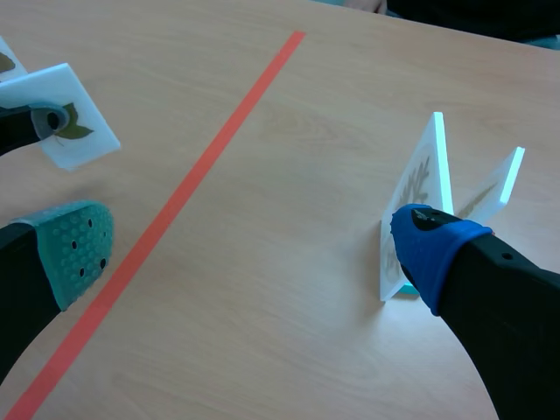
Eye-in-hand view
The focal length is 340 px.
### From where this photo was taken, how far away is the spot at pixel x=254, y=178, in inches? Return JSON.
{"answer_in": 15.7}

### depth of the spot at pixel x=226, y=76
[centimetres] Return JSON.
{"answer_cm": 49.3}

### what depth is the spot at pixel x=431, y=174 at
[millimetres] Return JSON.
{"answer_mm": 215}

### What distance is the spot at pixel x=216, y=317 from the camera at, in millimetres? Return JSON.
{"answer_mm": 318}

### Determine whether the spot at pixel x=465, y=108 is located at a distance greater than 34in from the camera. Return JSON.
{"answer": false}

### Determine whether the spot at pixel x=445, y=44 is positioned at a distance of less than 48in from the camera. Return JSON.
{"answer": true}

